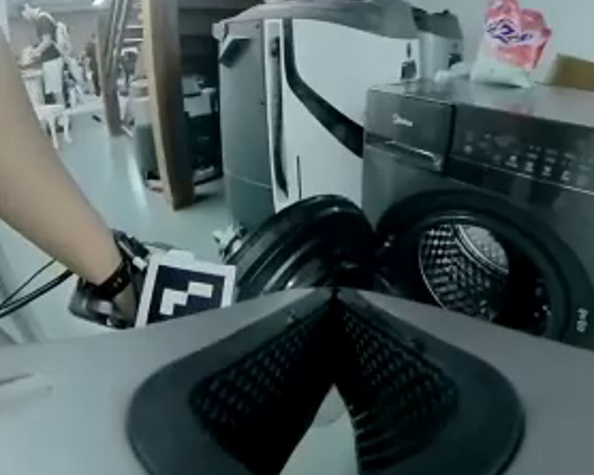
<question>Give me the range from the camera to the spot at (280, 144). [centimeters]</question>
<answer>99.9 centimeters</answer>
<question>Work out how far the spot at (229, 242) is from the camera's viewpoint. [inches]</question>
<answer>58.2 inches</answer>
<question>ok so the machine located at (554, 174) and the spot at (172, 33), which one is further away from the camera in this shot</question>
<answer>The spot at (172, 33)</answer>
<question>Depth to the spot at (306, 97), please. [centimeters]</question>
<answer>87.4 centimeters</answer>
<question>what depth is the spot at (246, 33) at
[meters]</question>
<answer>0.895 meters</answer>
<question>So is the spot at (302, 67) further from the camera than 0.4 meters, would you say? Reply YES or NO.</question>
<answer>YES</answer>
